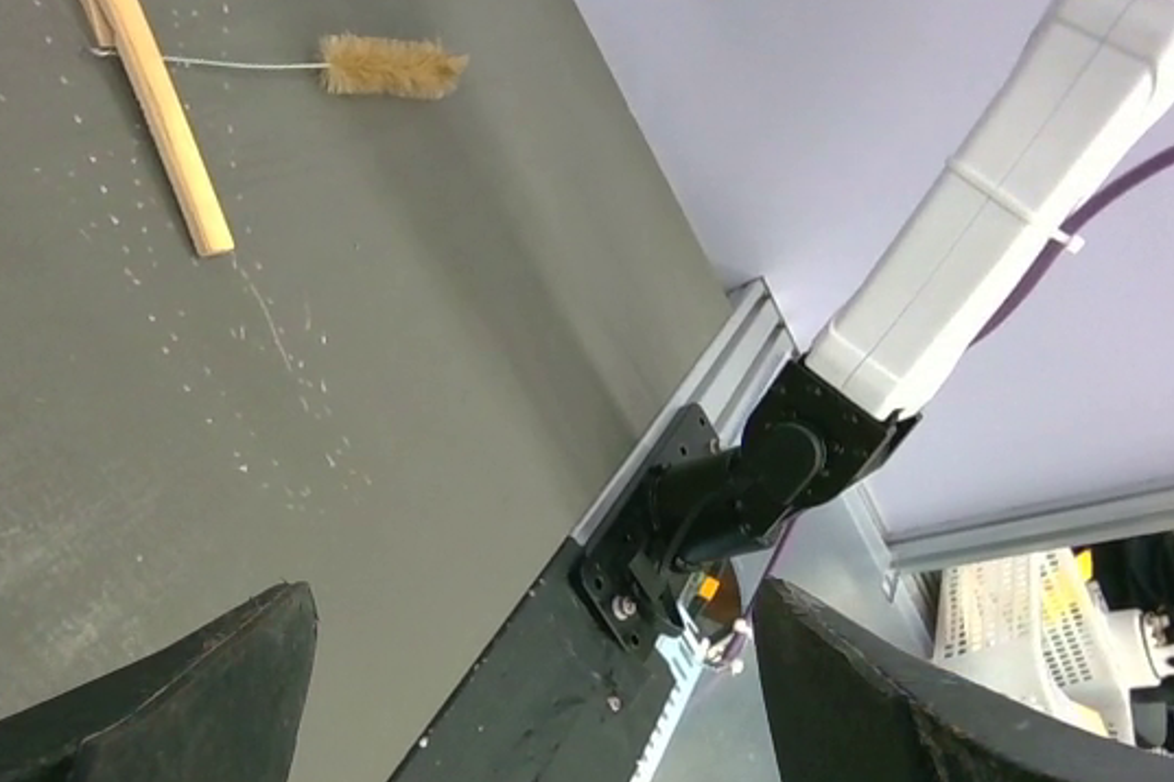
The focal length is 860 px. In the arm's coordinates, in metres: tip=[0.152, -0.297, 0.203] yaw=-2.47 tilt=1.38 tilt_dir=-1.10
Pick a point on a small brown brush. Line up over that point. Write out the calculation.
Small brown brush: pixel (361, 64)
Where the gripper would land: (103, 718)
Gap right in the picture ≈ 0.047 m
Gap up in the picture ≈ 0.311 m
Picture right, in the arm's axes = (cos(yaw), sin(yaw)) = (cos(-2.47), sin(-2.47)) = (-0.783, -0.622)
Picture up, in the arm's axes = (-sin(yaw), cos(yaw)) = (0.622, -0.783)
Move = gap right * picture right + gap up * picture up = 0.047 * (-0.783, -0.622) + 0.311 * (0.622, -0.783) = (0.157, -0.273) m
Target = tip + move = (0.152, -0.297) + (0.157, -0.273) = (0.309, -0.570) m
Length of the move = sqrt(0.157^2 + (-0.273)^2) = 0.315 m
Lined up before the move (within 0.02 m)? 0.315 >= 0.02, so no
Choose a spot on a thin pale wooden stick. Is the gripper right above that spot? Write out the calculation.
Thin pale wooden stick: pixel (156, 81)
Where the gripper would land: (103, 718)
Gap right in the picture ≈ -0.038 m, after correcting for the viewing angle (in raw pixels, the point is right of the landing spot)
Gap up in the picture ≈ 0.230 m
Picture right, in the arm's axes = (cos(yaw), sin(yaw)) = (cos(-2.47), sin(-2.47)) = (-0.783, -0.622)
Picture up, in the arm's axes = (-sin(yaw), cos(yaw)) = (0.622, -0.783)
Move = gap right * picture right + gap up * picture up = -0.038 * (-0.783, -0.622) + 0.230 * (0.622, -0.783) = (0.173, -0.156) m
Target = tip + move = (0.152, -0.297) + (0.173, -0.156) = (0.325, -0.453) m
Length of the move = sqrt(0.173^2 + (-0.156)^2) = 0.233 m
Lined up (within 0.02 m)? 0.233 >= 0.02, so no
